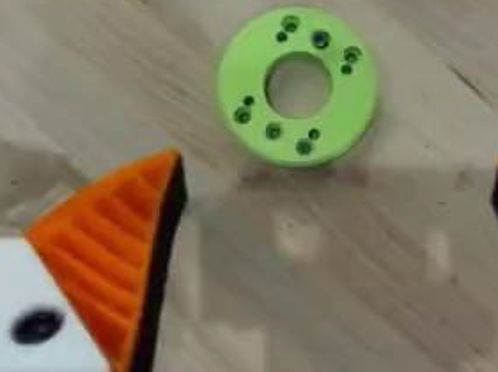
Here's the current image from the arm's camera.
Prompt: For a two-finger grasp, how wide is the green disc in cm? Round it. Write numbers in words.
Response: Nine centimetres.

Prompt: At what distance from the camera does the green disc appear in cm? Round it. Write numbers in words.
Response: Thirty-six centimetres.

